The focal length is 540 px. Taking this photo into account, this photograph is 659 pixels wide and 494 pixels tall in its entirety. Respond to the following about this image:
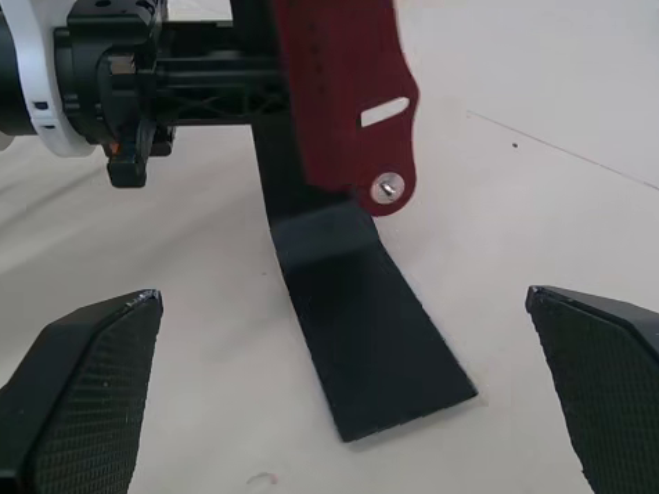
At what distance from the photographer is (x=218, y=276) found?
0.254m

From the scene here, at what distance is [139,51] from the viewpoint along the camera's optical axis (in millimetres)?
178

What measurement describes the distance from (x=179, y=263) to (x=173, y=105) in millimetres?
91

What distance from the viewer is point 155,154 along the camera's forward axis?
0.720 feet

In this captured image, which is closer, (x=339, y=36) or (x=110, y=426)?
(x=110, y=426)

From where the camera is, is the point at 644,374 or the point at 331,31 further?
the point at 331,31

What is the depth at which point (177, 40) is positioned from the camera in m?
0.197

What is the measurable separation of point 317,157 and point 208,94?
0.179ft

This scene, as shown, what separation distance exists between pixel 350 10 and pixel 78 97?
0.099m

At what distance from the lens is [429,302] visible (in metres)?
0.238

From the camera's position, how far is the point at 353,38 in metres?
0.148

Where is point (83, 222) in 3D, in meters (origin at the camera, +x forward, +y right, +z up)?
(0.289, -0.134, 0.014)

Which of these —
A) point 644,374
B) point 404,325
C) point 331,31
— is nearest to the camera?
point 644,374

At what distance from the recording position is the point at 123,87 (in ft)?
0.585

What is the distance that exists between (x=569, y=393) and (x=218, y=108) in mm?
152

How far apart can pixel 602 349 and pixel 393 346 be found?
141 millimetres

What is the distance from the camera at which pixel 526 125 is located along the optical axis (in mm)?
328

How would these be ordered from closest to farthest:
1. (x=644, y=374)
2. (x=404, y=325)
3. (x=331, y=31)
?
(x=644, y=374)
(x=331, y=31)
(x=404, y=325)

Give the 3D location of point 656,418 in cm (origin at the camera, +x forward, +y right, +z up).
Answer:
(7.0, 4.1, -2.1)

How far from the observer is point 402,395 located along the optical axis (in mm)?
205

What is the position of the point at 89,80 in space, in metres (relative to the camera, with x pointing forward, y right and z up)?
(0.178, -0.081, 0.056)

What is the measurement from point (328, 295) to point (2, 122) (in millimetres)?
145

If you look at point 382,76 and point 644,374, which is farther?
point 382,76
